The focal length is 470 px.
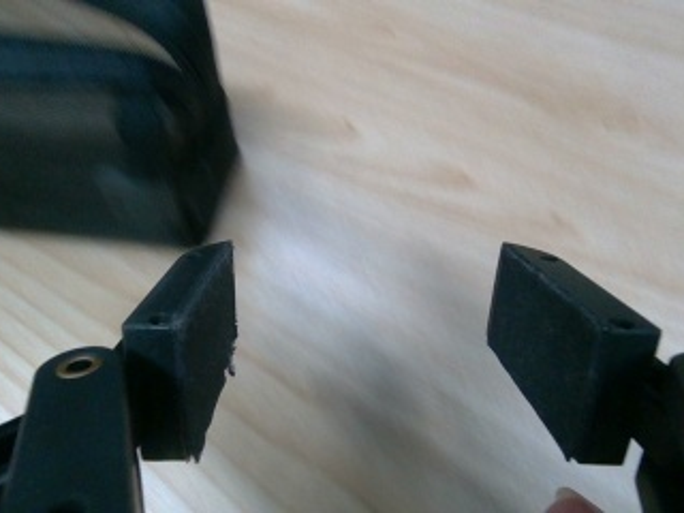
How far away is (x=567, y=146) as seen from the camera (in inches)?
7.12

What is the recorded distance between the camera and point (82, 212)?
0.14 meters

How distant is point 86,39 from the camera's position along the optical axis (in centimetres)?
10.9

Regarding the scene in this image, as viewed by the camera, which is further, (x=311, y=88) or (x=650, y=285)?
(x=311, y=88)

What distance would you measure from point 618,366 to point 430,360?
72 millimetres

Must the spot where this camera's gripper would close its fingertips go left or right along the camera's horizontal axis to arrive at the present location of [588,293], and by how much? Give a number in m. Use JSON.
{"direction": "right", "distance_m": 0.038}

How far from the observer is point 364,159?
0.585 feet

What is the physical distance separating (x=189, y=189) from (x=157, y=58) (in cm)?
3.9

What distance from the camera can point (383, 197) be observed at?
169 mm

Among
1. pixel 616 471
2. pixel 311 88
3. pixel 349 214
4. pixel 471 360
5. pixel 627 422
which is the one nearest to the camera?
pixel 627 422

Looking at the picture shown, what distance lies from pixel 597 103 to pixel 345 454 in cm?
16.8

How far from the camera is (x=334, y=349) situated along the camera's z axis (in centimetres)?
14.1

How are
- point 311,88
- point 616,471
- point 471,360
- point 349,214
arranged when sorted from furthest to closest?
1. point 311,88
2. point 349,214
3. point 471,360
4. point 616,471

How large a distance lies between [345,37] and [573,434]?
19.4 centimetres

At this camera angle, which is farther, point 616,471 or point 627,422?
point 616,471

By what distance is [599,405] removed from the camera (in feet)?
0.24

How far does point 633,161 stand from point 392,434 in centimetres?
13.5

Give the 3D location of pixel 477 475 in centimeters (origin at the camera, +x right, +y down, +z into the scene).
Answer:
(3.6, 5.8, 12.5)

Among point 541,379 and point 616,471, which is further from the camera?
point 616,471

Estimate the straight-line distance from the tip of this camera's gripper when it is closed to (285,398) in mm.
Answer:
45

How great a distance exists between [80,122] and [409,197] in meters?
0.11

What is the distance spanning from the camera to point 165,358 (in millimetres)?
67

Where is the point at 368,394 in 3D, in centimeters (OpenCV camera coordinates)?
(0.8, 4.0, 13.5)

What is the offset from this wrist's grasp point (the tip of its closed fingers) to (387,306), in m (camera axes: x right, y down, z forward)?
(0.011, 0.009, 0.035)

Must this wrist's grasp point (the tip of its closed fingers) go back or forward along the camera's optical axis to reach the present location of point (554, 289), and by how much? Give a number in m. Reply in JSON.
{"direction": "back", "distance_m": 0.032}

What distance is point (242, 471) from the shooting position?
124 millimetres

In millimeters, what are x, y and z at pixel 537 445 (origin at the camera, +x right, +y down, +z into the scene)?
(53, 51, 128)
